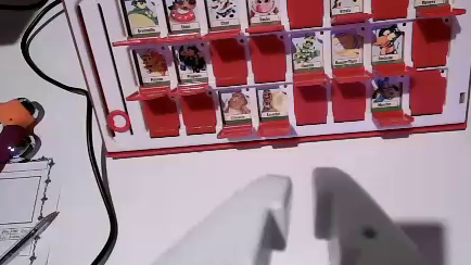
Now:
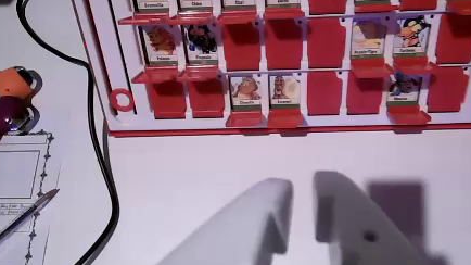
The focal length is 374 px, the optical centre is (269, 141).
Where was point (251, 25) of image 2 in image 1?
[236, 42]
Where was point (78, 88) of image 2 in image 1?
[78, 116]
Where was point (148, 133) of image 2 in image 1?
[144, 152]
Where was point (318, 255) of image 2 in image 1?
[316, 260]
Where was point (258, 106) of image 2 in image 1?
[249, 120]
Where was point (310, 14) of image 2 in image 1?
[291, 29]
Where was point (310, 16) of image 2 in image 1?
[291, 31]
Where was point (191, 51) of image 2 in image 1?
[182, 71]
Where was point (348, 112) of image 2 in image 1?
[335, 120]
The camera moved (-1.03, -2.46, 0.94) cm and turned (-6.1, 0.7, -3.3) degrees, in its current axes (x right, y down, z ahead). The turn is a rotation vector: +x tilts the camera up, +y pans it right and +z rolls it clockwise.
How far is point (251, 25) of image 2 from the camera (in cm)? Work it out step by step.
In image 1: (236, 42)
Lens distortion: small
Without the rotation = (236, 42) rotated by (6.1, -0.7, 3.3) degrees = (237, -4)
Parallax in y = -4 - 25 = -29 px
Pixels from centre = -4 - 141 = -145 px
Depth = (focal length * move down - pixels from centre * move ahead) / parallax = (374 * (-2.46) - (-145) * 0.94) / (-29) = (-920.04 - (-136.3)) / (-29) = -783.74 / (-29) = 27.0 cm
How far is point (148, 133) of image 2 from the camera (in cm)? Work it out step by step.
In image 1: (144, 152)
Lens distortion: small
Without the rotation = (144, 152) rotated by (6.1, -0.7, 3.3) degrees = (139, 105)
Parallax in y = 105 - 133 = -28 px
Pixels from centre = 105 - 141 = -36 px
Depth = (focal length * move down - pixels from centre * move ahead) / parallax = (374 * (-2.46) - (-36) * 0.94) / (-28) = (-920.04 - (-33.84)) / (-28) = -886.2 / (-28) = 31.7 cm
